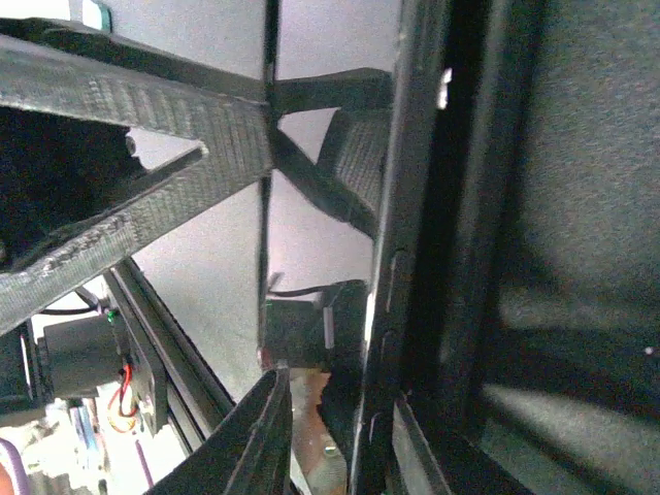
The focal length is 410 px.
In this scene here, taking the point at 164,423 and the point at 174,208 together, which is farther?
the point at 164,423

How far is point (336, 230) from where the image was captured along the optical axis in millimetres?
112

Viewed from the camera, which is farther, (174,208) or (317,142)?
(317,142)

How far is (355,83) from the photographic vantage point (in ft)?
0.338

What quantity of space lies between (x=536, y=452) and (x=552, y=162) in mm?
56

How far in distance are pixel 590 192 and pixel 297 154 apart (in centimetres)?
8.0

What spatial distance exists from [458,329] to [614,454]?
33 millimetres

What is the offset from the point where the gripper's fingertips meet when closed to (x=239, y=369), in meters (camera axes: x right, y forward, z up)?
(-0.043, 0.094, -0.024)

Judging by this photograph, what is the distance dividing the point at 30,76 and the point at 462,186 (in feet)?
0.281

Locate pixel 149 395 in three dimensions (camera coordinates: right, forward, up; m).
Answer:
(-0.135, 0.307, -0.112)

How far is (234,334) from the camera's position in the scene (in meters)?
0.189

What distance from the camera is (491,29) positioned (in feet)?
0.244

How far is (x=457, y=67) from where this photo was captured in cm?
8.0

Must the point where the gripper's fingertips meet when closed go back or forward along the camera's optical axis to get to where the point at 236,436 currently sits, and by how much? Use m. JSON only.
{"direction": "back", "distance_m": 0.034}

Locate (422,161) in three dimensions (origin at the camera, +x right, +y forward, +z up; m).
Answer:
(0.016, 0.068, 0.015)

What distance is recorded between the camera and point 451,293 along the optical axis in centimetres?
8.7

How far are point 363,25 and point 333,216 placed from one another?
0.160 feet

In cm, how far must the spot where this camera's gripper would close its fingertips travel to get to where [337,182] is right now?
5.3

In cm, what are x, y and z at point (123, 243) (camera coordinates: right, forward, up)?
(-4.7, 9.2, 0.1)

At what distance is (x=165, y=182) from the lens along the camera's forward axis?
90 millimetres

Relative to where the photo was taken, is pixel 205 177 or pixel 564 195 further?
pixel 205 177

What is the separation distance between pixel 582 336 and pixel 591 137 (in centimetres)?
3.3

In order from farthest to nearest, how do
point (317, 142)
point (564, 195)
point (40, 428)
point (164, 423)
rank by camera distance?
1. point (40, 428)
2. point (164, 423)
3. point (317, 142)
4. point (564, 195)

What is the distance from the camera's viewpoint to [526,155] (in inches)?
2.86

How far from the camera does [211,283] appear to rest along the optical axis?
8.05 inches

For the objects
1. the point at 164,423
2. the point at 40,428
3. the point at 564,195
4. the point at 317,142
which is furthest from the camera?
the point at 40,428

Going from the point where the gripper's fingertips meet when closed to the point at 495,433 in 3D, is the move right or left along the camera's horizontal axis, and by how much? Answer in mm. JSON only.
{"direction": "right", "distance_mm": 33}
